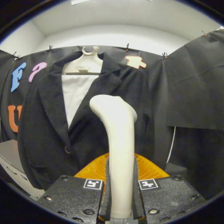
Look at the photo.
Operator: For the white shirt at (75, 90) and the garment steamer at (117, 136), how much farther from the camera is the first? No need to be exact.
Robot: 14 cm
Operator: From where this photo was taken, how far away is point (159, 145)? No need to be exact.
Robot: 68 cm
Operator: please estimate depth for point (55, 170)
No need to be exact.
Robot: 19 cm
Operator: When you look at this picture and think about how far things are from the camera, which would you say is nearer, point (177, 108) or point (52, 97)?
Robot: Point (52, 97)
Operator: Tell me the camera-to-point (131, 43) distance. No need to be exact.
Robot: 76 cm
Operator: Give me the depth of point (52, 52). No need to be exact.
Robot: 68 cm
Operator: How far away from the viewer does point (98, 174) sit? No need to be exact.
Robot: 8 cm
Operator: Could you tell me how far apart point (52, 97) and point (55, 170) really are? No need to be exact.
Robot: 23 cm
